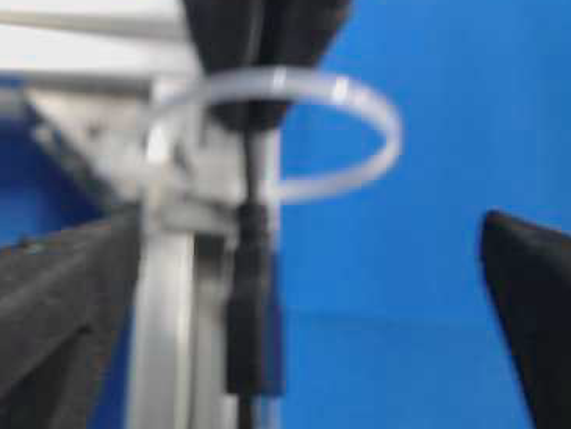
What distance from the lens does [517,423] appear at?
0.230 metres

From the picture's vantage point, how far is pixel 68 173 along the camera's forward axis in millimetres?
233

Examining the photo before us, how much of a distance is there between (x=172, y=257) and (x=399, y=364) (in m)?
0.063

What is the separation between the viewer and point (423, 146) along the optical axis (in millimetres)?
264

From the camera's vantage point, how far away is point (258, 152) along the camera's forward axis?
0.566 feet

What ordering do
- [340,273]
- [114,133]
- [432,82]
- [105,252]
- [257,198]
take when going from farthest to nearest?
[432,82] > [340,273] > [114,133] > [257,198] > [105,252]

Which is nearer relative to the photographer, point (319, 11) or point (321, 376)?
point (319, 11)

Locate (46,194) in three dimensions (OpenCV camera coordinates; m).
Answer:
(-0.057, -0.005, 0.236)

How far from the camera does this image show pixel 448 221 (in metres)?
0.254

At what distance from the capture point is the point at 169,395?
0.626ft

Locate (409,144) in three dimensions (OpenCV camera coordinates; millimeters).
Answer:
(33, -18, 264)

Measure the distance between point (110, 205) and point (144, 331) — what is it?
40 millimetres

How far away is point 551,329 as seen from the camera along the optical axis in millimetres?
124

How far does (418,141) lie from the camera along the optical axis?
0.867ft

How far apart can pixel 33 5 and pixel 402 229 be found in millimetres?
103

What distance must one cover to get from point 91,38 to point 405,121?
89mm

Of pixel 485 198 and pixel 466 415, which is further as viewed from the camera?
pixel 485 198

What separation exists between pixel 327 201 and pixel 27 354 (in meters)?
0.147

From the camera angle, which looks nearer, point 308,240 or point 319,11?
point 319,11

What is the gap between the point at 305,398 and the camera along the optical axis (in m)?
0.224

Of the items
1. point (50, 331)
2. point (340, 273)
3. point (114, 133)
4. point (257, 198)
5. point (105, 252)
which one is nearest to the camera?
point (50, 331)

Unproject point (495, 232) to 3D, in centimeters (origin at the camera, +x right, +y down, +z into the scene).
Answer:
(3.1, 0.3, 14.9)

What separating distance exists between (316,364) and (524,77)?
0.359 feet
